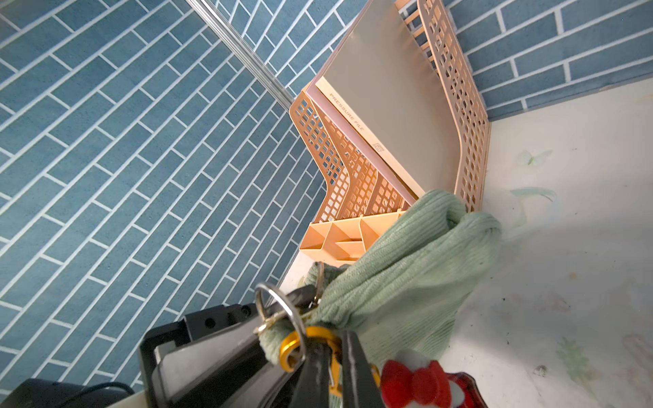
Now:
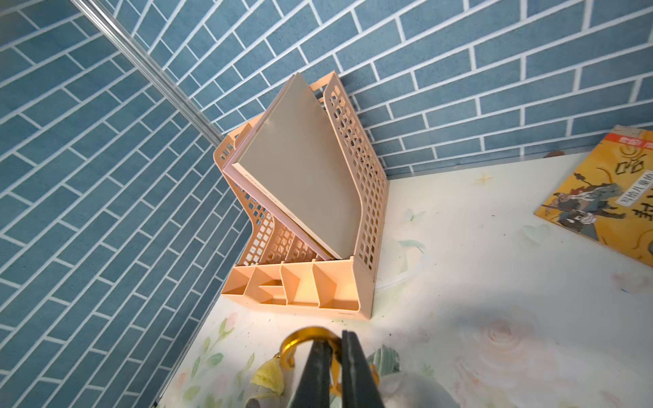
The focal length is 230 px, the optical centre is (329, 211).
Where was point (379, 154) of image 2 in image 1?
[478, 89]
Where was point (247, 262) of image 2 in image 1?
[322, 221]
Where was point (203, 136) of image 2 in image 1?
[278, 103]
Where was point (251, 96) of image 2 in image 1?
[324, 45]
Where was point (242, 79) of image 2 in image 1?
[315, 25]
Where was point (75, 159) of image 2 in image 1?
[179, 126]
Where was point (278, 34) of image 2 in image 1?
out of view
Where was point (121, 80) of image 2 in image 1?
[209, 52]
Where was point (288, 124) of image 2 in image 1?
[373, 43]
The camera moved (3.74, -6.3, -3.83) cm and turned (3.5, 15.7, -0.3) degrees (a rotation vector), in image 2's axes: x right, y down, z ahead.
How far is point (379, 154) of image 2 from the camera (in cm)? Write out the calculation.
Same point in image 1: (478, 89)
Lens distortion: small, but non-square pixels can throw off triangulation
Depth ≈ 58.7 cm
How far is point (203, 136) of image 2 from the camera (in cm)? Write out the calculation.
Same point in image 1: (278, 103)
Lens distortion: small, but non-square pixels can throw off triangulation
Depth ≈ 72.7 cm
